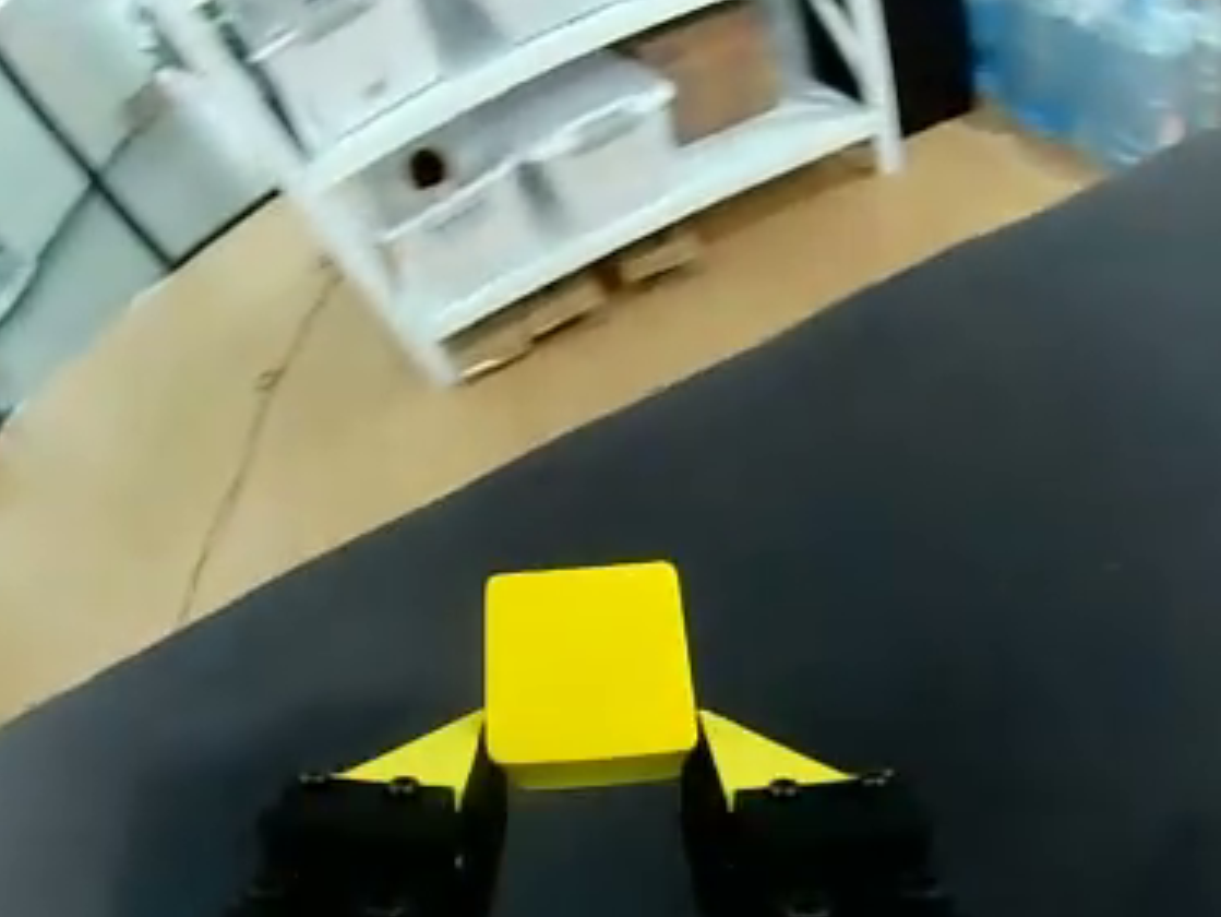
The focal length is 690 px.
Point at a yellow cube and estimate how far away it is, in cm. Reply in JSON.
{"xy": [594, 705], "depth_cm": 10.0}
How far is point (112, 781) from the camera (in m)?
0.232
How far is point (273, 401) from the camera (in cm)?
169.3
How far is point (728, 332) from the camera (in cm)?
128.2
